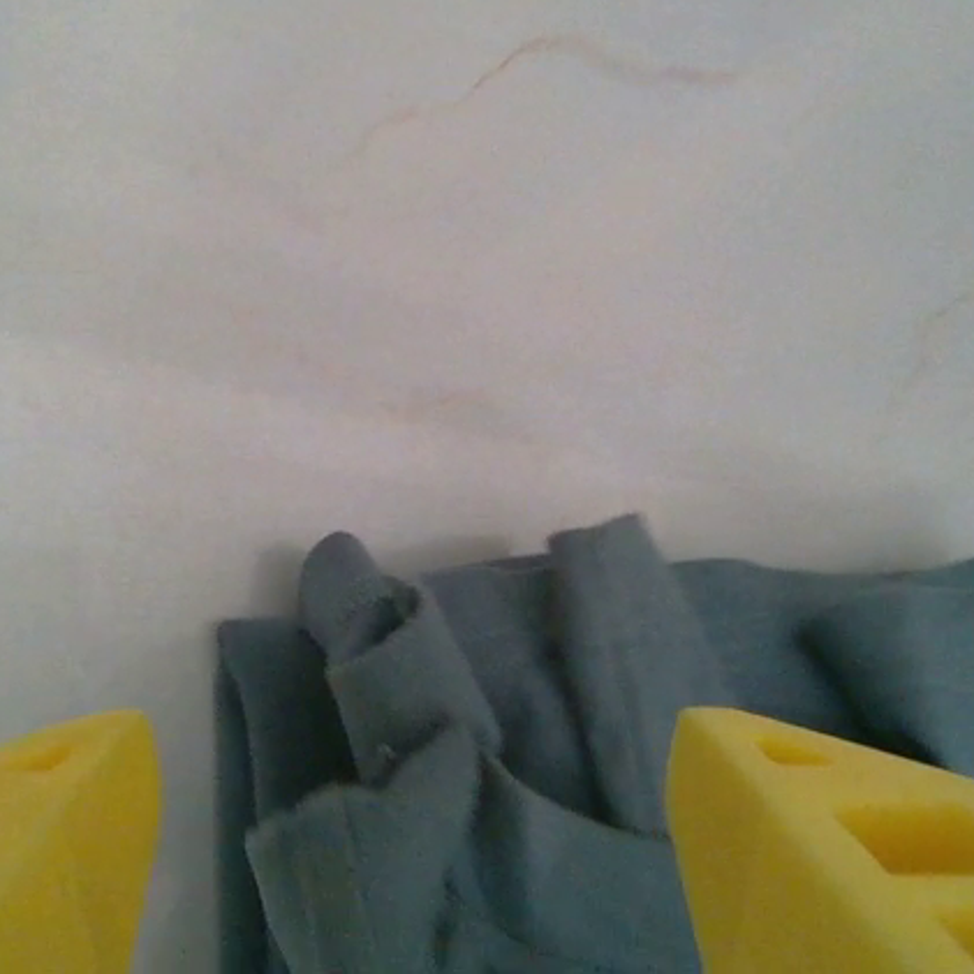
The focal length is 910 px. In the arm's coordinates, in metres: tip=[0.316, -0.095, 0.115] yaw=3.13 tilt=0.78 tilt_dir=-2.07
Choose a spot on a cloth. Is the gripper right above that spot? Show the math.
Cloth: at (447, 743)
Spot straight below the gripper: (209, 692)
Error right in the image ≈ 0.026 m
Error up in the image ≈ -0.006 m
Image right, in the arm's axes = (cos(yaw), sin(yaw)) = (cos(3.13), sin(3.13)) = (-1.000, 0.012)
Image up, in the arm's axes = (-sin(yaw), cos(yaw)) = (-0.012, -1.000)
Move = error right × image right + error up × image up = 0.026 × (-1.000, 0.012) + (-0.006) × (-0.012, -1.000) = (-0.026, 0.006) m
Target = tip + move = (0.316, -0.095) + (-0.026, 0.006) = (0.290, -0.089) m
Length of the move = √((-0.026)² + 0.006²) = 0.027 m
Lined up (within 0.02 m)? 0.027 ≥ 0.02, so no
